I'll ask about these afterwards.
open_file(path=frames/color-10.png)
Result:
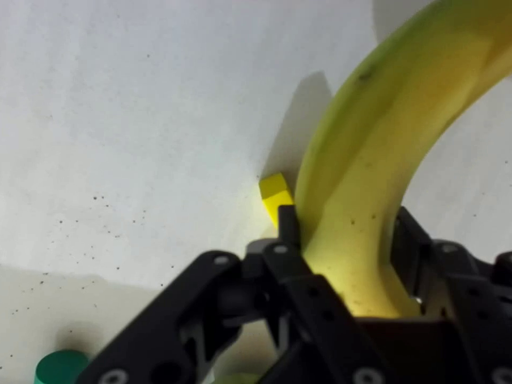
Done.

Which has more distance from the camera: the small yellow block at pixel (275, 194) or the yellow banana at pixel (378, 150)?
small yellow block

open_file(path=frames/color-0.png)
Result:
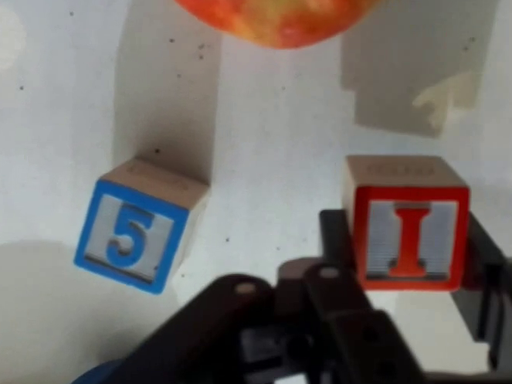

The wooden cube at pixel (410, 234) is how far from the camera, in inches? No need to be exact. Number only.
6

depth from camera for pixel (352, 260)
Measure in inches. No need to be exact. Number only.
5

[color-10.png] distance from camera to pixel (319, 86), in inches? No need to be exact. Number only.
8

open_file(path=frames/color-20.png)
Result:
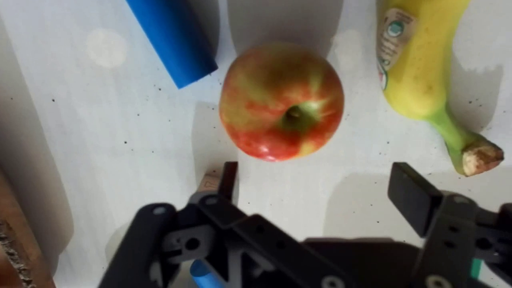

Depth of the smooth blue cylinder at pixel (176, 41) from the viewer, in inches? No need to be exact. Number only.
7

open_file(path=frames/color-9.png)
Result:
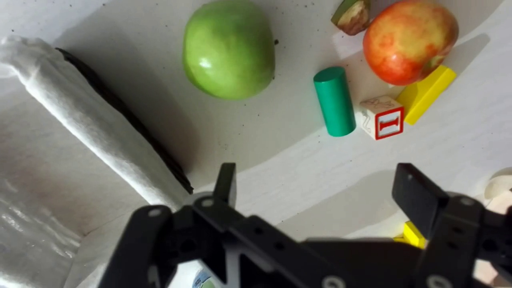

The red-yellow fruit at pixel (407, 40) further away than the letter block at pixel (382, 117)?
no

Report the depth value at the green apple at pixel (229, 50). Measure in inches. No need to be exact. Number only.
8

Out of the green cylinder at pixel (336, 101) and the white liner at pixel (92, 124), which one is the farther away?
green cylinder

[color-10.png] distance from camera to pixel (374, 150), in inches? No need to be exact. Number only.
5

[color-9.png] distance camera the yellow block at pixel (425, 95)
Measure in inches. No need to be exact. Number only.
11

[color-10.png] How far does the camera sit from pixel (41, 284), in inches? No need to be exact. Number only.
9

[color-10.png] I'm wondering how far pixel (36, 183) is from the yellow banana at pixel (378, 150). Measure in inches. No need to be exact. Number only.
7

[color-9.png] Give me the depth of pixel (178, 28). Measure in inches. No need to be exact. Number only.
9

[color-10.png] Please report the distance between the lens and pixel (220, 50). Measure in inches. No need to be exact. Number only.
8

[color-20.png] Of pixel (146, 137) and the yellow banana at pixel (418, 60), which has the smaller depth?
yellow banana at pixel (418, 60)

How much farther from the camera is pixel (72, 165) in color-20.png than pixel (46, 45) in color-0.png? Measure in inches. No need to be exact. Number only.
2

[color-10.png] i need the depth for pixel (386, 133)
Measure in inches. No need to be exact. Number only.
5

